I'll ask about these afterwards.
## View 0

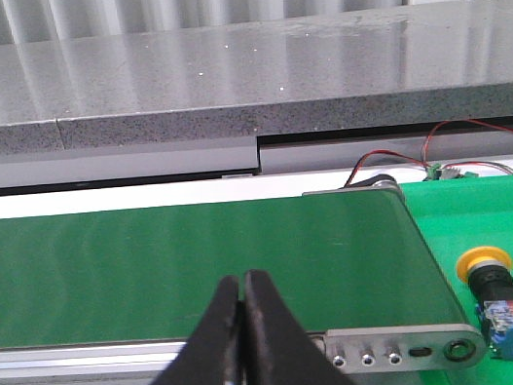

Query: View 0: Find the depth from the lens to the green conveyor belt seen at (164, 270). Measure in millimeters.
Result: 319
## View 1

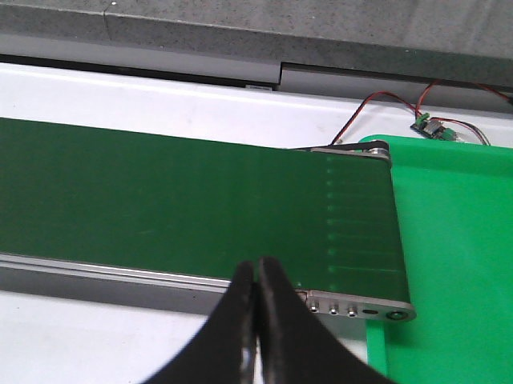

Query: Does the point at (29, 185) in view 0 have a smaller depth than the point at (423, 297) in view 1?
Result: Nope.
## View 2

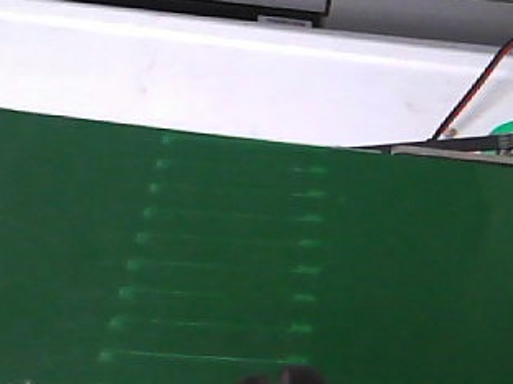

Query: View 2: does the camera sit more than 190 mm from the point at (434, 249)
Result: Yep.
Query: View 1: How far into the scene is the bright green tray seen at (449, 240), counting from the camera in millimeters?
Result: 401
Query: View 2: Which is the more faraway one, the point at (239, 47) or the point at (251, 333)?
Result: point at (239, 47)
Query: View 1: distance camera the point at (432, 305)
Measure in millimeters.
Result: 356
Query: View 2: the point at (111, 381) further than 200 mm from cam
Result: Yep.
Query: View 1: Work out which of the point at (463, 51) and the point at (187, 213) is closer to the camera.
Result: point at (187, 213)
